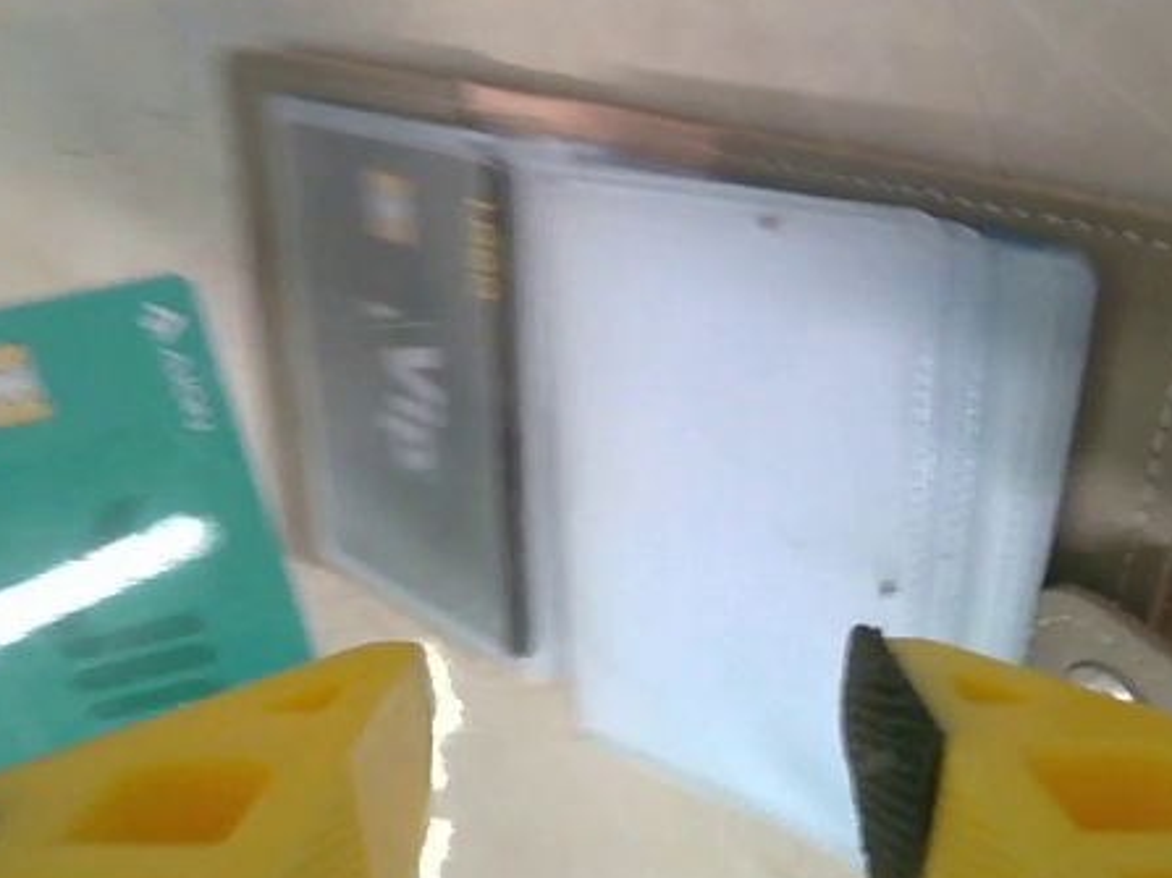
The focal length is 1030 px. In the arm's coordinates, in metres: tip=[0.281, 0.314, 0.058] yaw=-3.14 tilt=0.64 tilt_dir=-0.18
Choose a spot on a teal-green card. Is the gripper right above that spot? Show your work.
Teal-green card: pixel (30, 470)
Going straight down, the gripper lands at: (844, 498)
Error right in the picture: about -0.094 m
Error up in the picture: about -0.003 m
Picture right, in the arm's axes = (cos(yaw), sin(yaw)) = (cos(-3.14), sin(-3.14)) = (-1.000, -0.002)
Picture up, in the arm's axes = (-sin(yaw), cos(yaw)) = (0.002, -1.000)
Move = error right * picture right + error up * picture up = -0.094 * (-1.000, -0.002) + (-0.003) * (0.002, -1.000) = (0.094, 0.003) m
New position = tip + move = (0.281, 0.314) + (0.094, 0.003) = (0.375, 0.317) m
Distance to move = sqrt(0.094^2 + 0.003^2) = 0.094 m
Lined up (within 0.02 m)? 0.094 >= 0.02, so no
